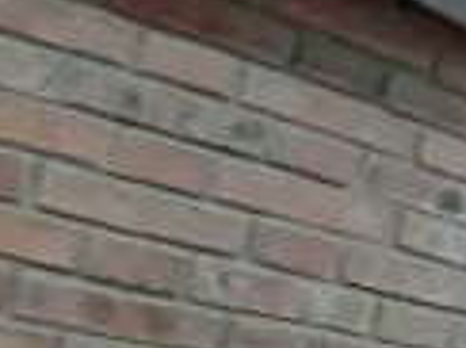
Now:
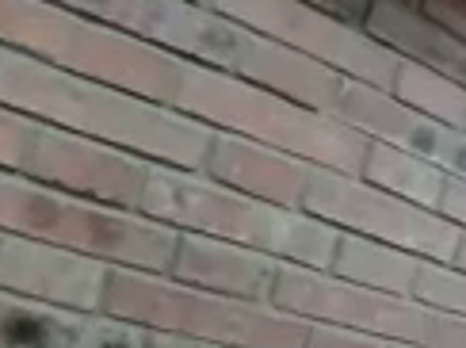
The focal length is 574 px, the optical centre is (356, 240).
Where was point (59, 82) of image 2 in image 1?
[103, 186]
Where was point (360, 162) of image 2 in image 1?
[392, 230]
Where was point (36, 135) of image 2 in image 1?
[87, 238]
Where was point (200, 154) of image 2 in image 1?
[241, 240]
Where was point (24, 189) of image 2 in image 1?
[81, 288]
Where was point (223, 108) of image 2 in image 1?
[259, 195]
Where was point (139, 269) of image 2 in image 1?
out of view
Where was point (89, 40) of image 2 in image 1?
[128, 144]
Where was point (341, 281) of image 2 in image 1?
[384, 343]
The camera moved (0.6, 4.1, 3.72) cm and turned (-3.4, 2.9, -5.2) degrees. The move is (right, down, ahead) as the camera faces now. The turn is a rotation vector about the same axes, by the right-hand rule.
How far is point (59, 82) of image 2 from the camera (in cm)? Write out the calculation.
Same point in image 1: (103, 186)
Lens distortion: too large to triangulate
Depth by eye ≈ 53.8 cm
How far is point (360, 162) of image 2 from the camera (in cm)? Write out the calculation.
Same point in image 1: (392, 230)
Lens distortion: small
With the camera's turn undone = (392, 230) rotated by (3.4, -2.9, 5.2) degrees = (365, 198)
Disparity in y = 198 - 162 = 36 px
Pixels from centre = 198 - 240 = -42 px
Depth = (focal length * move down - pixels from centre * move ahead) / disparity = (574 * 4.1 - (-42) * 3.72) / 36 = (2353.4 - (-156.24)) / 36 = 2509.64 / 36 = 69.7 cm
